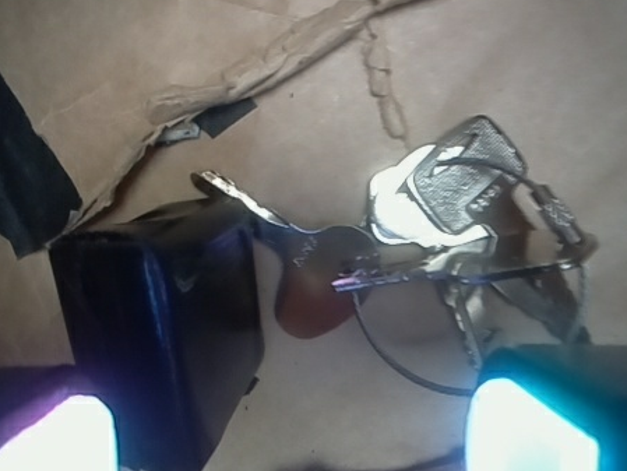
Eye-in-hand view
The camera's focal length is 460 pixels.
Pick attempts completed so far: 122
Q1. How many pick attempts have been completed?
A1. 122 pick attempts

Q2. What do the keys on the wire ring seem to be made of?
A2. Shiny metal

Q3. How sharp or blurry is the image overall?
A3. Somewhat soft and blurry

Q4. Need the closer of the point at (144, 34) and the point at (105, 278) to the camera.
A4. the point at (105, 278)

Q5. how far away is the point at (64, 9) from the camera in this shot
I need it in centimetres.
A5. 10.4 centimeters

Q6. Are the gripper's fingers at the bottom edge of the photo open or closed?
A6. Open

Q7. So how far away from us is the point at (218, 256) in this picture (centimetres)?
A7. 8.9 centimeters

